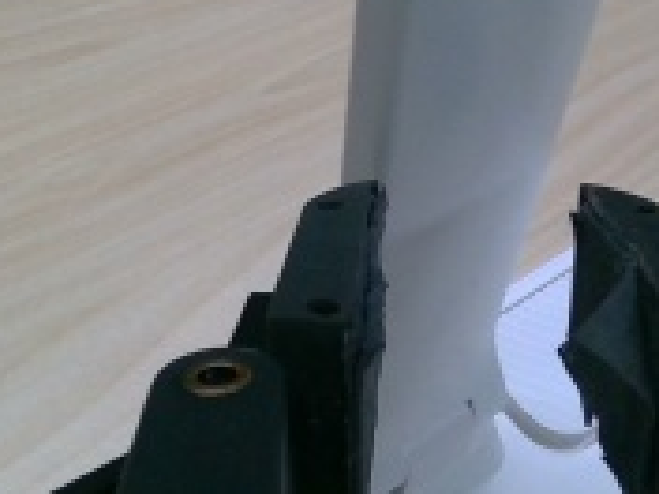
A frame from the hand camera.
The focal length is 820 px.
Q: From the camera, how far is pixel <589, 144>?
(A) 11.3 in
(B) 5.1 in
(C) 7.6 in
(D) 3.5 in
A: (A)
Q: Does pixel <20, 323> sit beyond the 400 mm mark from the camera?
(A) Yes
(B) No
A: (B)
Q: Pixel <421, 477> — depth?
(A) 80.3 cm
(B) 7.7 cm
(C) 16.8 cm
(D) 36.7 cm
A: (C)
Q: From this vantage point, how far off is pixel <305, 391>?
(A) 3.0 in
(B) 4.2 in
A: (A)
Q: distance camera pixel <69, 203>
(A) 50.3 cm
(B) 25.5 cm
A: (B)
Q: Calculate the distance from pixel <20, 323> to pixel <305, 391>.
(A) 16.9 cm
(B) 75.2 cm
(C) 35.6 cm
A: (A)
